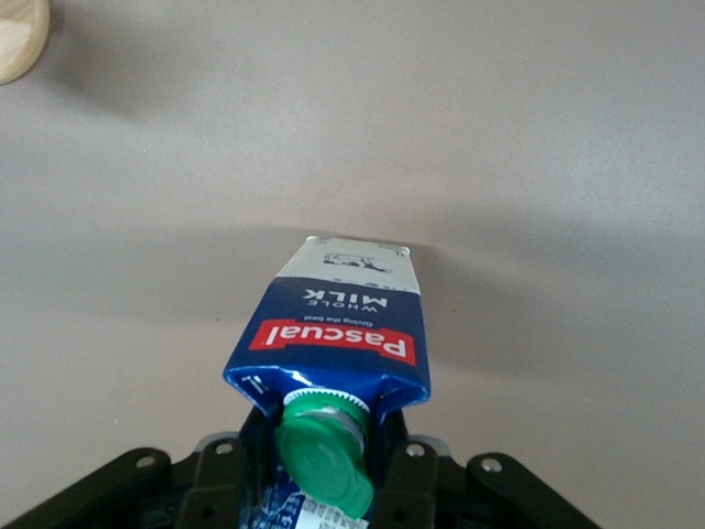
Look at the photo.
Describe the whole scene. A blue and white carton of Pascual whole milk with a green cap is between the black jaws of a gripper. Behind it is a plain greyish-beige surface with soft shadows. Part of a rounded, pale wooden object shows in the top left corner.
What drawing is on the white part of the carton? A small line drawing of a cow
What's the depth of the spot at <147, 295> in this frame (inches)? 15.6
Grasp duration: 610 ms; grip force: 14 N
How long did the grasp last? The grasp lasted 610 ms.
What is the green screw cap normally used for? It closes the carton and can be unscrewed to pour out what's inside.
